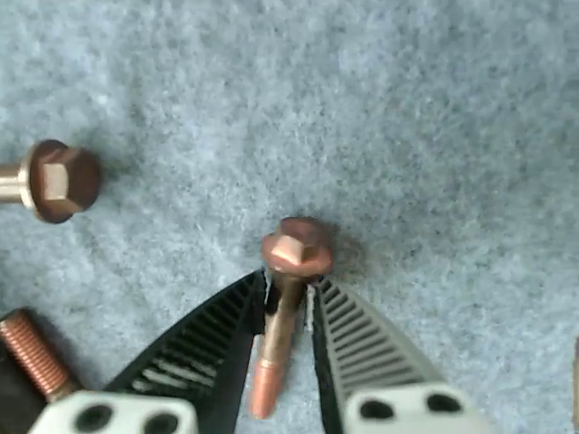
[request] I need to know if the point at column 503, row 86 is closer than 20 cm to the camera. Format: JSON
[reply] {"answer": true}
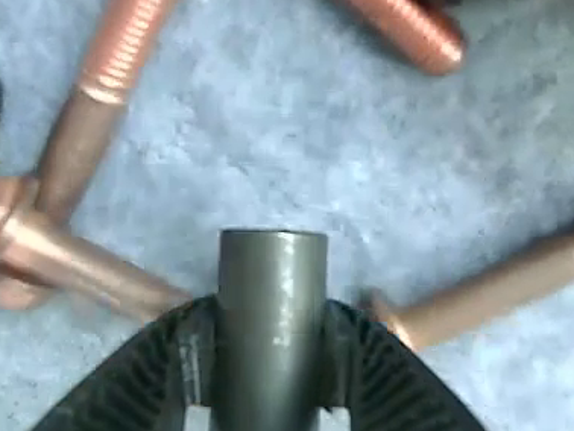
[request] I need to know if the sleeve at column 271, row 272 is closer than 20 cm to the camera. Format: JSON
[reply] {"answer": true}
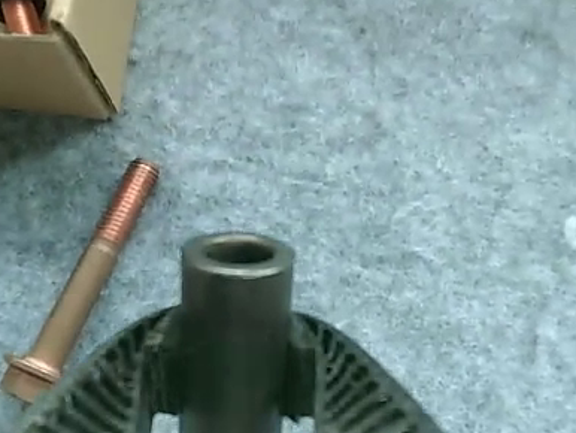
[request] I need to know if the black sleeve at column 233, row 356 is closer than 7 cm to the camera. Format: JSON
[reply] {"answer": false}
